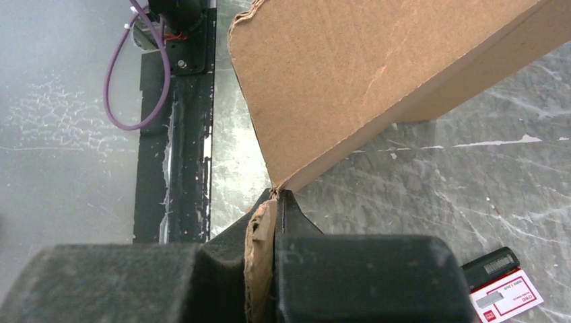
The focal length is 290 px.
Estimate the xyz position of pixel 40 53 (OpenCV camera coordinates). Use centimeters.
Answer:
(-45.5, -19.4, 52.4)

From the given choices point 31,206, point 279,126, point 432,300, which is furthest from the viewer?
point 31,206

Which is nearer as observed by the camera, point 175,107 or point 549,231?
point 549,231

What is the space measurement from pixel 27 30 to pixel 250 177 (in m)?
0.53

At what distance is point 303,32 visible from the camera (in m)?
0.11

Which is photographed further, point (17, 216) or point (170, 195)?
point (17, 216)

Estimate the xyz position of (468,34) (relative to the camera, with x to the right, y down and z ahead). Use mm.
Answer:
(71, -50, 115)

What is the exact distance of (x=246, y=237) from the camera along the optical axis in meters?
0.08

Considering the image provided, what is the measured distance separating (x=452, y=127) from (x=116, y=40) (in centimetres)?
55.0

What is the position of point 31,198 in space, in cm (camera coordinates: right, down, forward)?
(-42.1, 6.3, 46.9)

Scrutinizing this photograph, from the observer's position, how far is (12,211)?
0.47m

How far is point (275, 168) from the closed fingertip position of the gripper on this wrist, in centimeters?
3.8

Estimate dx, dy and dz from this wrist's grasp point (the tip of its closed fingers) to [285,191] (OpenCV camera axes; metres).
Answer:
(0.003, -0.004, -0.013)

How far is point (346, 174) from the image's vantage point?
0.39 meters

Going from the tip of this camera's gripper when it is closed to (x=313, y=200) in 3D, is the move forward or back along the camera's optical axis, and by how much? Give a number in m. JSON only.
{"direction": "forward", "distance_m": 0.242}

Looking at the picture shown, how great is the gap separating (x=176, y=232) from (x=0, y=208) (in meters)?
0.32

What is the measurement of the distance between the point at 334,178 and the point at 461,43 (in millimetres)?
285

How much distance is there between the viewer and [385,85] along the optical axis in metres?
0.12

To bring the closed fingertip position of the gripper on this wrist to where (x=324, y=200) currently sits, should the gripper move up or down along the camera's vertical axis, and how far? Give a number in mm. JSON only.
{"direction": "down", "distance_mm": 35}

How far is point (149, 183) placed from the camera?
0.43m

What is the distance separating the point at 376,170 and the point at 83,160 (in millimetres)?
452

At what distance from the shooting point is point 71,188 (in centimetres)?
45.9

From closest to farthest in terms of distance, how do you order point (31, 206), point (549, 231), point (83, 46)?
1. point (549, 231)
2. point (31, 206)
3. point (83, 46)

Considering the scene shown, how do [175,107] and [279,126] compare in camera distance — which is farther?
[175,107]

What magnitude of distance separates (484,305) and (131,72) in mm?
590

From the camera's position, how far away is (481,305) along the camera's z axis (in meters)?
0.32

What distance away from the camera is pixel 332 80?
11.5 centimetres
